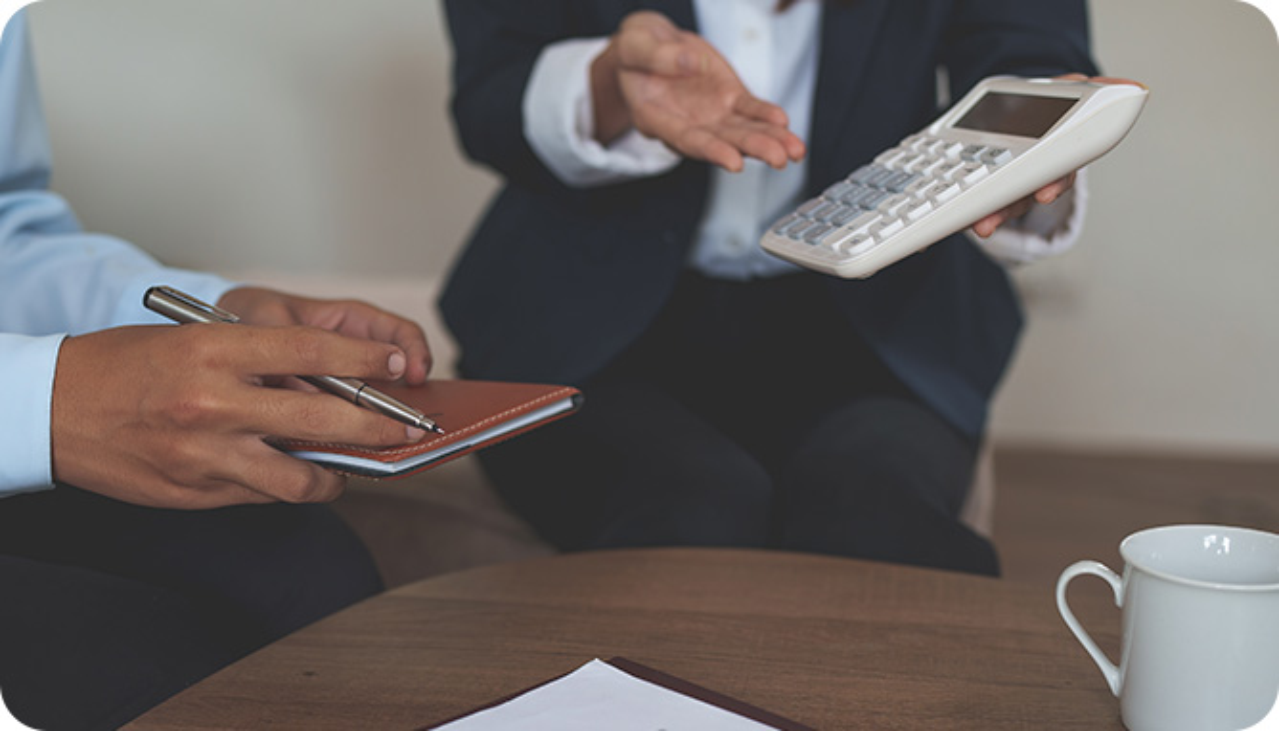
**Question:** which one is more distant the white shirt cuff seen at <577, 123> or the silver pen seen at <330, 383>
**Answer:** The white shirt cuff.

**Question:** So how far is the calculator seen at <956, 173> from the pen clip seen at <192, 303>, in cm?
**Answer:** Roughly 35 cm.

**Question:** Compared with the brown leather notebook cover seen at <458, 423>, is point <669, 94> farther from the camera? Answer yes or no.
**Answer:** Yes.

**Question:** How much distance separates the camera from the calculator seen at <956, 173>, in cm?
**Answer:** Roughly 88 cm.

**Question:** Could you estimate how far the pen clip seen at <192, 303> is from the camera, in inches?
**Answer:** Roughly 34 in.

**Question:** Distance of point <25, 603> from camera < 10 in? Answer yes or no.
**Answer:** No.

